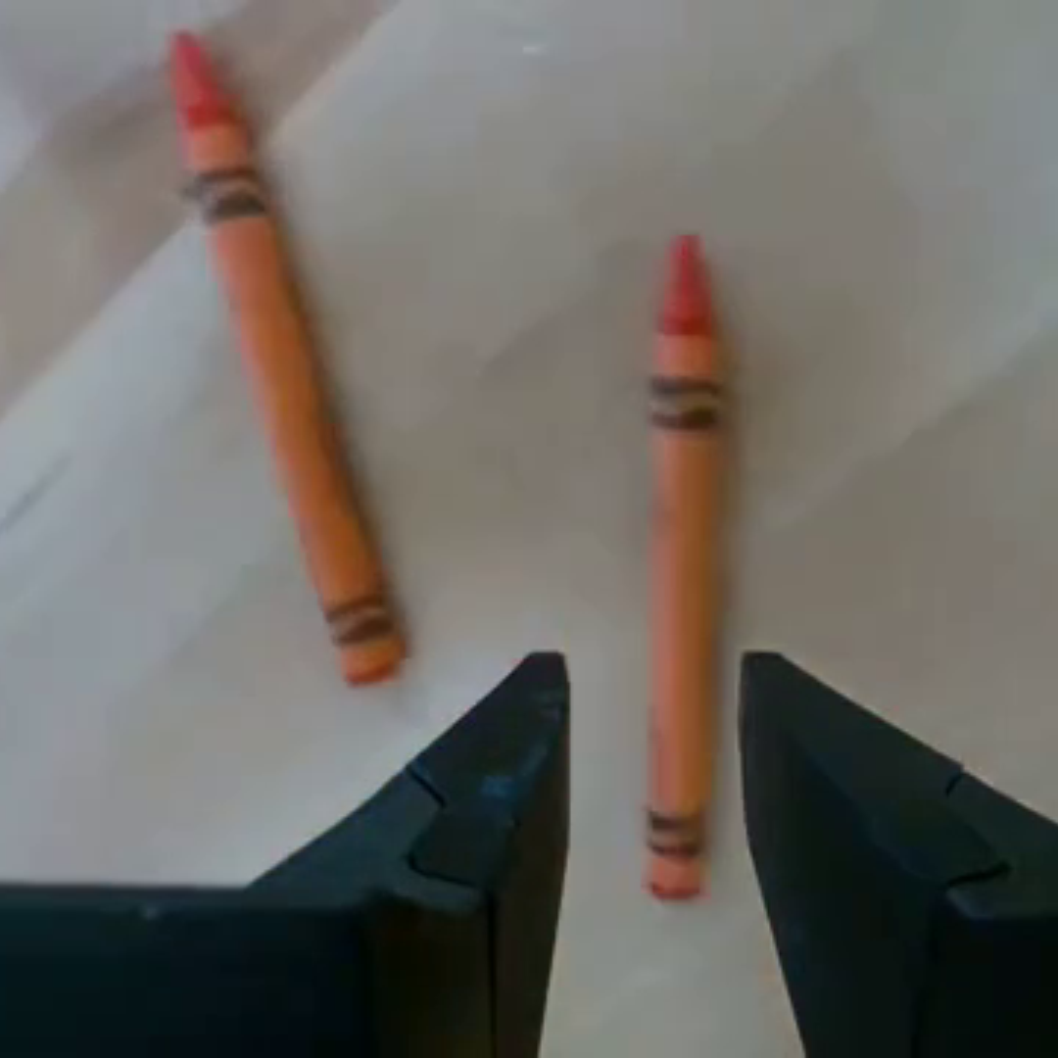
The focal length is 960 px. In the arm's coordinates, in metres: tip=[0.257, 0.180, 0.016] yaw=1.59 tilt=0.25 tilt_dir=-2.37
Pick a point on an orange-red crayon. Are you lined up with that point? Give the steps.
Orange-red crayon: pixel (683, 383)
Going straight down, the gripper lands at: (679, 648)
Error right in the image ~ 0.001 m
Error up in the image ~ 0.037 m
Image right, in the arm's axes = (cos(yaw), sin(yaw)) = (cos(1.59), sin(1.59)) = (-0.019, 1.000)
Image up, in the arm's axes = (-sin(yaw), cos(yaw)) = (-1.000, -0.019)
Move = error right * image right + error up * image up = 0.001 * (-0.019, 1.000) + 0.037 * (-1.000, -0.019) = (-0.037, 0.000) m
New position = tip + move = (0.257, 0.180) + (-0.037, 0.000) = (0.220, 0.180) m
Length of the move = sqrt((-0.037)**2 + 0.000**2) = 0.037 m
Lined up (within 0.02 m)? 0.037 >= 0.02, so no
